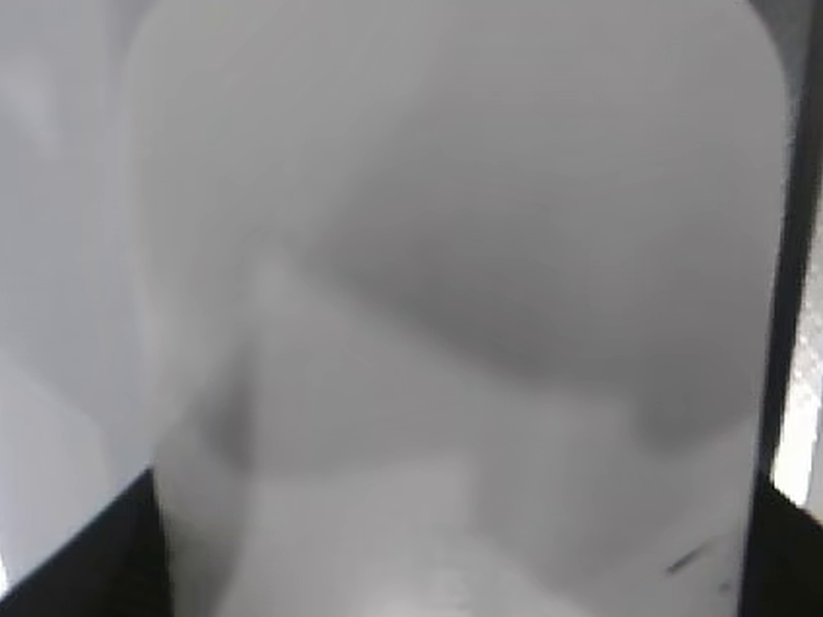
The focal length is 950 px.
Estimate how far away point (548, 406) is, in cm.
9.5
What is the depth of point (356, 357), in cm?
9.4
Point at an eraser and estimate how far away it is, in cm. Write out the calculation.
Position in the image: (455, 272)
Edge pixels: (160, 379), (763, 379)
Size in the image = 763 − 160 = 603 px
Physical size ≈ 6.0 cm
Distance = focal length × physical size / size in the image = 950 × 6.0 / 603 = 9.5 cm
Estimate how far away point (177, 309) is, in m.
0.094
